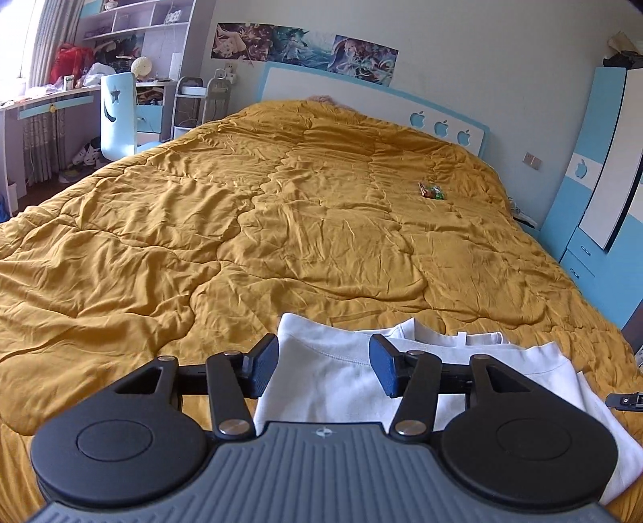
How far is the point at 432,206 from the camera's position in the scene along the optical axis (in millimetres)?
1051

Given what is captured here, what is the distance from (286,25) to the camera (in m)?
1.490

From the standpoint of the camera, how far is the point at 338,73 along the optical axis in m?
1.656

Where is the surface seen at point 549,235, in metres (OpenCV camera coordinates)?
(1.817, -0.261, 1.893)

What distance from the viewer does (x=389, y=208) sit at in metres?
0.819

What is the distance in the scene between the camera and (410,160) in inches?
58.47

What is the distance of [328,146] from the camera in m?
1.398

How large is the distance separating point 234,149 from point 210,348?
3.017ft

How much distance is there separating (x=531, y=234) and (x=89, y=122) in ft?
11.389

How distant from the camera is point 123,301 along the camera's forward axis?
30.6 centimetres

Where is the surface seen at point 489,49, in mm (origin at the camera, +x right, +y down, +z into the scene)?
(1151, -1509, 1411)

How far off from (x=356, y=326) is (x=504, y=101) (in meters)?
2.137

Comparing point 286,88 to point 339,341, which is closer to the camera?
point 339,341

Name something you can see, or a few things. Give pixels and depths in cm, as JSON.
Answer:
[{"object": "bed", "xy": [281, 209], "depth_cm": 60.5}, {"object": "white garment", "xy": [333, 381], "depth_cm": 29.0}]

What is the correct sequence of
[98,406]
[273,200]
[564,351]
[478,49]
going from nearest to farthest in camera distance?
1. [98,406]
2. [564,351]
3. [273,200]
4. [478,49]

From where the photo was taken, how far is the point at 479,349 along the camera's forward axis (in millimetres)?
374

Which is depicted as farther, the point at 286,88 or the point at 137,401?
the point at 286,88

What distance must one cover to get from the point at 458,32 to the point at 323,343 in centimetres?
217.7
